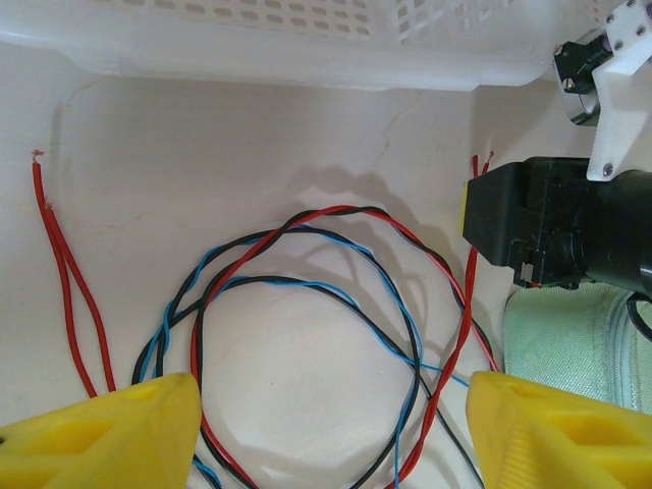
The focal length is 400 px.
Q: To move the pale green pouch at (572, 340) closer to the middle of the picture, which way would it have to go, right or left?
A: Left.
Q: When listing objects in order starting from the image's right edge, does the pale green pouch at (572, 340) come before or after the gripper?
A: Before.
